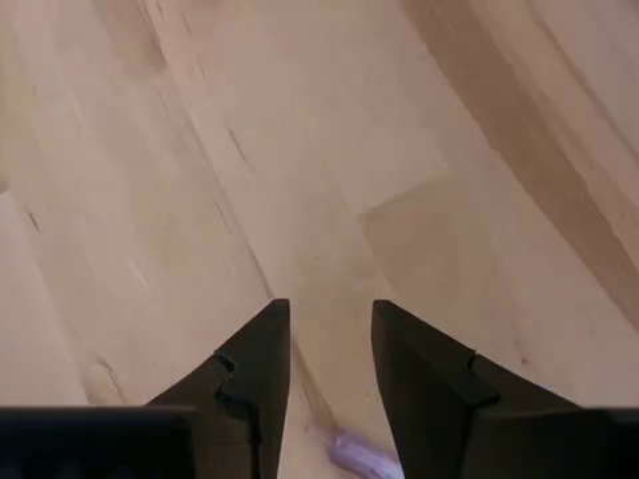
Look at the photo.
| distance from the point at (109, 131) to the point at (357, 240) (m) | 0.128 |
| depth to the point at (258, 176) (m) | 0.197 |
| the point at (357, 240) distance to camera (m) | 0.192 |
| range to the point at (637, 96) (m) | 0.201 |
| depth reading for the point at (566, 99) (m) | 0.201 |
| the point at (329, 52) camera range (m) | 0.205 |
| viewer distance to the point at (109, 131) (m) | 0.201 |
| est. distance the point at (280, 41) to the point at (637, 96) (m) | 0.164 |
